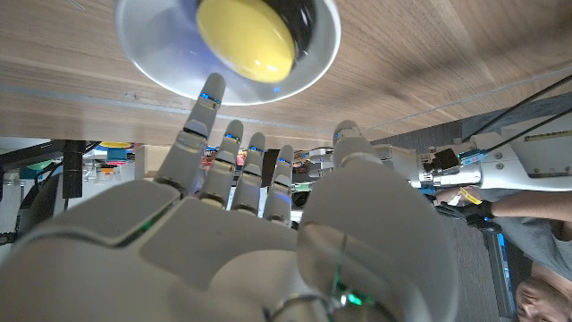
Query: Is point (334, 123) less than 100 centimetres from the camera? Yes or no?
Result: Yes
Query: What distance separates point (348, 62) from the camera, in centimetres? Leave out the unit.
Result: 26.6
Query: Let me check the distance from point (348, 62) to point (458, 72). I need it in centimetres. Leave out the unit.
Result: 21.0
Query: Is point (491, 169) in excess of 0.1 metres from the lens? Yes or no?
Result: Yes
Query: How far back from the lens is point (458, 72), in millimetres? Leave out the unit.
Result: 325
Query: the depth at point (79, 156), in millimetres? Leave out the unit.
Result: 507
